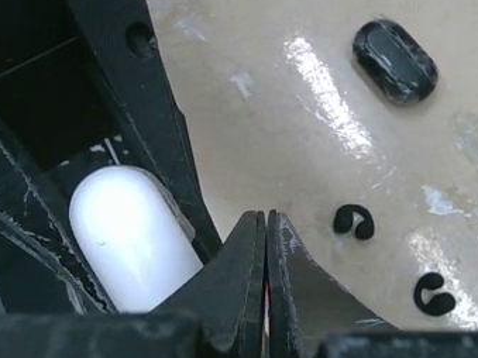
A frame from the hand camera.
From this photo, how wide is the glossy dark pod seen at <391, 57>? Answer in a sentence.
Side to side, the width of the glossy dark pod seen at <391, 57> is about 3.7cm.
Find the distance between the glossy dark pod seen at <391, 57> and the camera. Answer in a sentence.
The glossy dark pod seen at <391, 57> has a depth from the camera of 37.0cm.
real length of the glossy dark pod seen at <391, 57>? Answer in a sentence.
The true length of the glossy dark pod seen at <391, 57>, not its pixel size, is 6.4cm.
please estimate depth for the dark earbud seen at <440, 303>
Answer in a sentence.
Along the camera's viewing axis, the dark earbud seen at <440, 303> is 33.9cm out.
